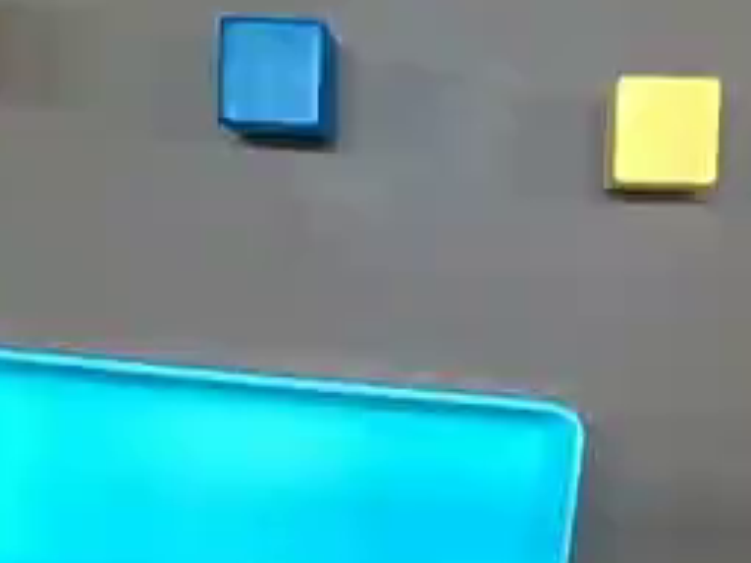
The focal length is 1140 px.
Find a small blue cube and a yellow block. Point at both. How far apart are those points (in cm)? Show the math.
Small blue cube: pixel (278, 66), depth ≈ 53.0 cm
Yellow block: pixel (664, 125), depth ≈ 53.3 cm
Gap in the image plane ≈ 18.2 cm
Depth gap = 53.3 - 53.0 = 0.3 cm
Total distance = √(gap in the image plane² + depth gap²) = √(18.2² + 0.3²) = 18.2 cm
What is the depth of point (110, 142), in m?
0.581
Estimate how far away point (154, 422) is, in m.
0.598
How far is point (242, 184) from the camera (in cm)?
58.4
